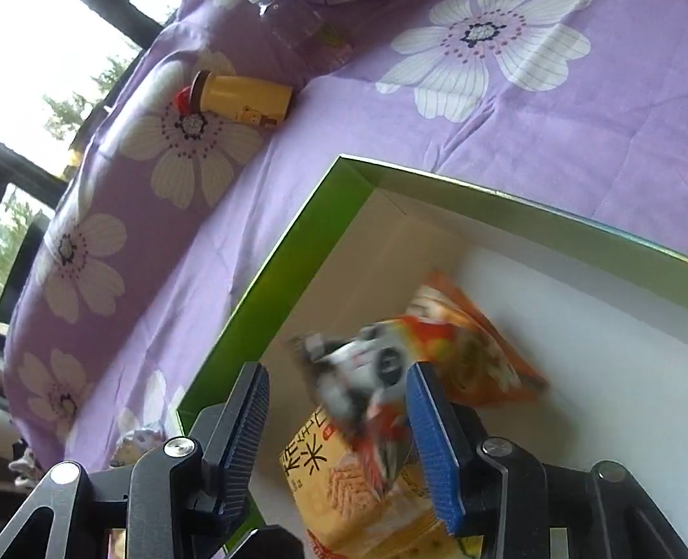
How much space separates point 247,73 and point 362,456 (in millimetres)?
518

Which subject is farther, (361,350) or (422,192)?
(422,192)

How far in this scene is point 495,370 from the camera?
0.145 meters

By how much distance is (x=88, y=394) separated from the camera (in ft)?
1.978

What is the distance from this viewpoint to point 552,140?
8.62 inches

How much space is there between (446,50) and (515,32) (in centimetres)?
7.5

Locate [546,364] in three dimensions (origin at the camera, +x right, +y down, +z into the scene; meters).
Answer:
(0.094, 0.040, 0.167)

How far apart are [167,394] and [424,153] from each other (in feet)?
1.182

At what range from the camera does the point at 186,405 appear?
23.9 centimetres

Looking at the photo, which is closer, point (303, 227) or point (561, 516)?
point (561, 516)

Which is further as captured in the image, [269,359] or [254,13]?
[254,13]

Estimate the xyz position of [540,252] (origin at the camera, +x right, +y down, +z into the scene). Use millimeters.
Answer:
(89, -12, 164)

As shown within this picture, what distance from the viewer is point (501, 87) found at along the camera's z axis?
10.62 inches

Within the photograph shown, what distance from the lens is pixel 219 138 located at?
1.780 feet

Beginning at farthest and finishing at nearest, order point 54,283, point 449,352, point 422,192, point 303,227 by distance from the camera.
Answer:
point 54,283, point 303,227, point 422,192, point 449,352

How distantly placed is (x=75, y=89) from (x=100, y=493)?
1383 mm

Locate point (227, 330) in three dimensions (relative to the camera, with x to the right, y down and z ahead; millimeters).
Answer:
(-72, 31, 237)

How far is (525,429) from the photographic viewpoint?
0.160 meters

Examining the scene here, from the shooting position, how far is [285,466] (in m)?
0.186

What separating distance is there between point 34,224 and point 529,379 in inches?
56.82

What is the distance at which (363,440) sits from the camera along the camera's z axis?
0.462 ft

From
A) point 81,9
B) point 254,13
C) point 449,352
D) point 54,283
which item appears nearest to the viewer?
point 449,352

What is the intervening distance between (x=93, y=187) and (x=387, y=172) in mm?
541
